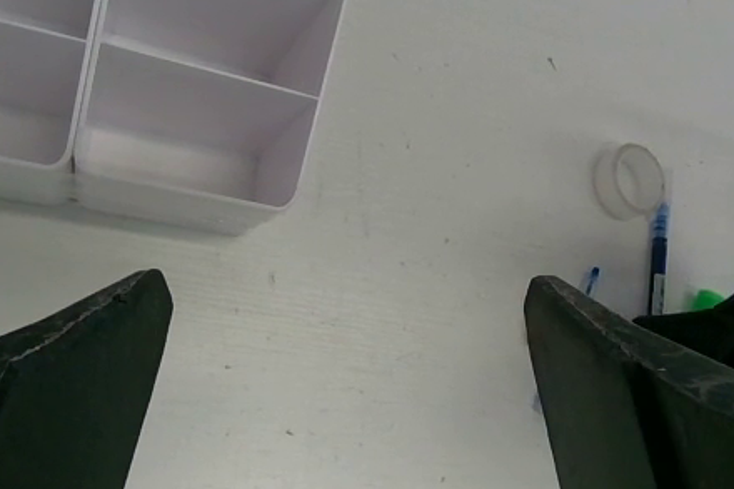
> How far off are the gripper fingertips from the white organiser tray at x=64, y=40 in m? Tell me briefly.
0.173 m.
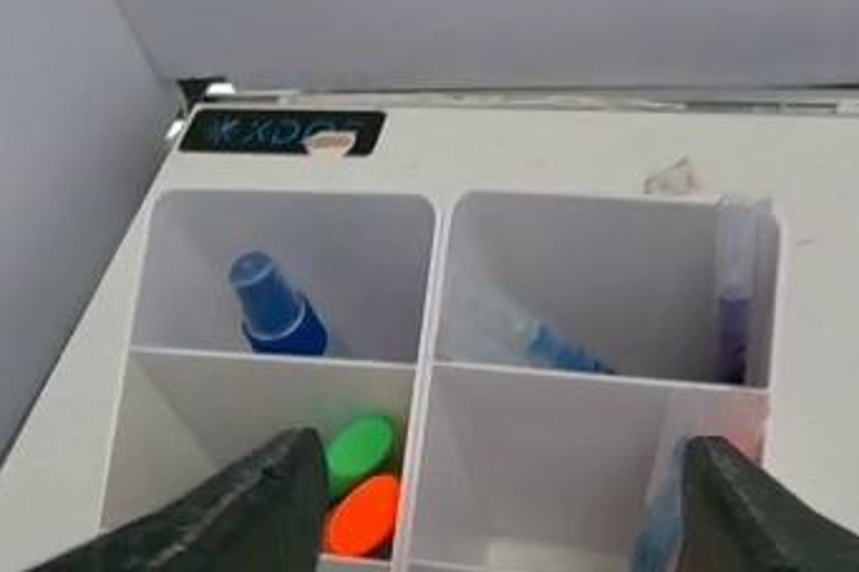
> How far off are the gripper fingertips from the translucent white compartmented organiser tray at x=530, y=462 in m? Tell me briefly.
0.161 m.
